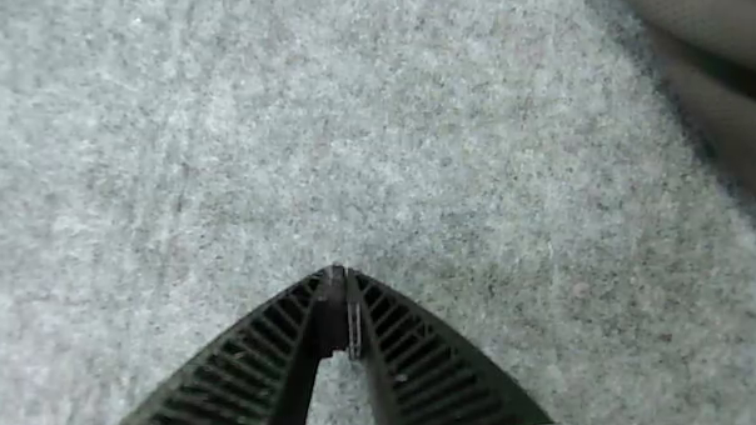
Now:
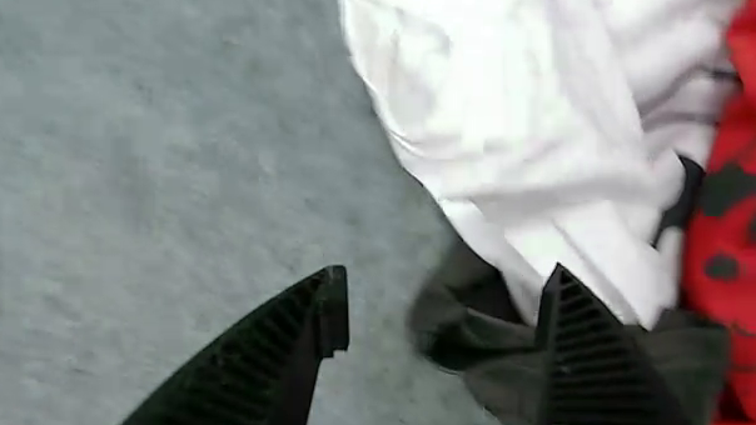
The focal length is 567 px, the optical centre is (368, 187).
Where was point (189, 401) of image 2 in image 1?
on the gripper
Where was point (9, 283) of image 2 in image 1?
out of view
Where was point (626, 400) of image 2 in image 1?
on the gripper
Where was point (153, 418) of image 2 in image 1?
on the gripper
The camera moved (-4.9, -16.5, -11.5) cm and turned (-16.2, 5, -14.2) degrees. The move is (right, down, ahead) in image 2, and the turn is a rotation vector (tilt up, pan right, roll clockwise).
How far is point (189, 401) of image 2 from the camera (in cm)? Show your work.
Same point in image 1: it moves with the camera, so can't triangulate
Depth ≈ 8.8 cm
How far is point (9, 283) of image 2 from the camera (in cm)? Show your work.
Same point in image 1: out of view, so can't triangulate
Depth ≈ 24.2 cm
